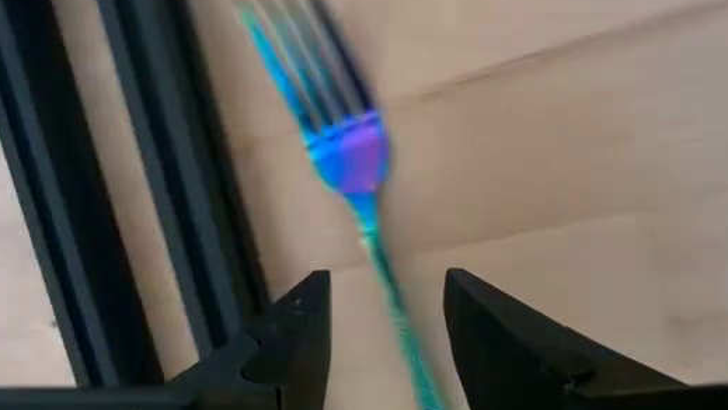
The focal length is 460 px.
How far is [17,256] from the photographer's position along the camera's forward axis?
8.39 inches

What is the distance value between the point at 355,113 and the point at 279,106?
0.096ft

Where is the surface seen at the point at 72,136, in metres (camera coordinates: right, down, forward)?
(-0.124, -0.029, 0.187)

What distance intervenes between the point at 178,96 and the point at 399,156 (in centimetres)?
8.2

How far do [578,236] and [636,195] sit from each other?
2.0cm

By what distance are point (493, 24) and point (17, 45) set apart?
0.19 metres

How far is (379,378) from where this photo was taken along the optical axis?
0.17 metres

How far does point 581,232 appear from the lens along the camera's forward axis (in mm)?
144

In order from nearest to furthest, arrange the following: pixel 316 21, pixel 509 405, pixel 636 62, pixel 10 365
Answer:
1. pixel 509 405
2. pixel 636 62
3. pixel 316 21
4. pixel 10 365

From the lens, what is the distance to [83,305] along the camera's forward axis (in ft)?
0.60

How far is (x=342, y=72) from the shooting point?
0.16 meters

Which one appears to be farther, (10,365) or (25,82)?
(10,365)

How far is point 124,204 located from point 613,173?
182 millimetres

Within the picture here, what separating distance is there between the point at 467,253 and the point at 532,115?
0.05m

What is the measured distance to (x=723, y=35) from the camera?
13.0cm

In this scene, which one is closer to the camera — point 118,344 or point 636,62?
point 636,62

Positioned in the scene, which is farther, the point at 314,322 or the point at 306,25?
the point at 306,25

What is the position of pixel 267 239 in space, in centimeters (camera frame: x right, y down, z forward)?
(-3.7, 1.3, 17.3)

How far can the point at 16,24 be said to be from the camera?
18.2 cm

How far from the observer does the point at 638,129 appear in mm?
138

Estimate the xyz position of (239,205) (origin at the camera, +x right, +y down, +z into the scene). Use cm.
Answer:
(-4.7, 0.0, 17.0)

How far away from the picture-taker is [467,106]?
5.89 inches

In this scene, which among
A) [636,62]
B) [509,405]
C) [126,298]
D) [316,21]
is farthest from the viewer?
[126,298]
